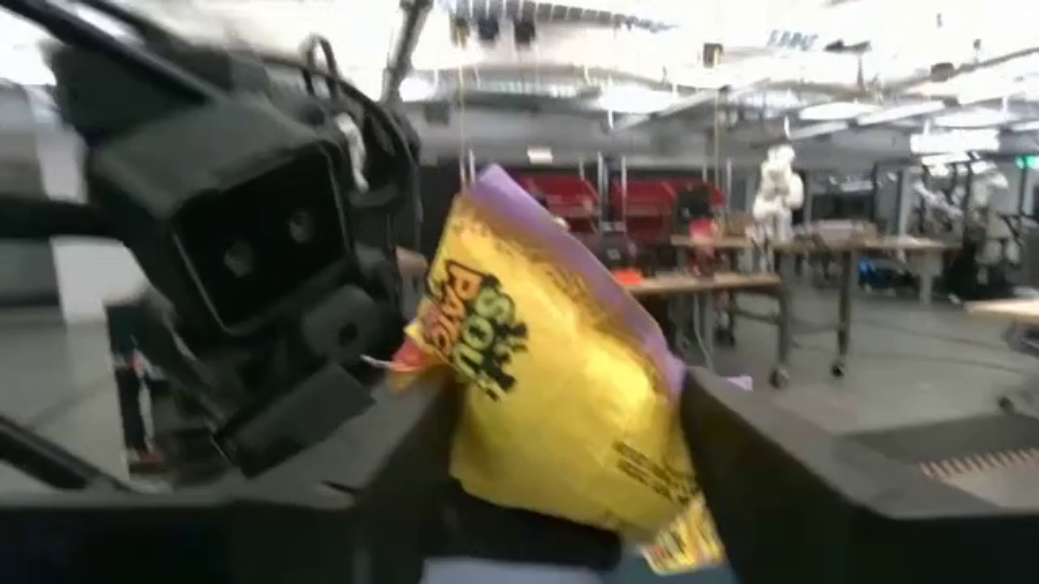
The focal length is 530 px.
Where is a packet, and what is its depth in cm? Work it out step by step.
Pixel: (572, 453)
Edges: (431, 263), (666, 523)
Span in pixels = sqrt((666 - 431)^2 + (523 - 263)^2) = 350 px
Physical span: about 6.5 cm
Depth = focal length * physical span / span in pixels = 530 * 6.5 / 350 = 9.8 cm
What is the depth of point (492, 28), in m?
4.448
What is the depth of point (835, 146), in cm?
503.1
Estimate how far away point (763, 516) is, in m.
0.076
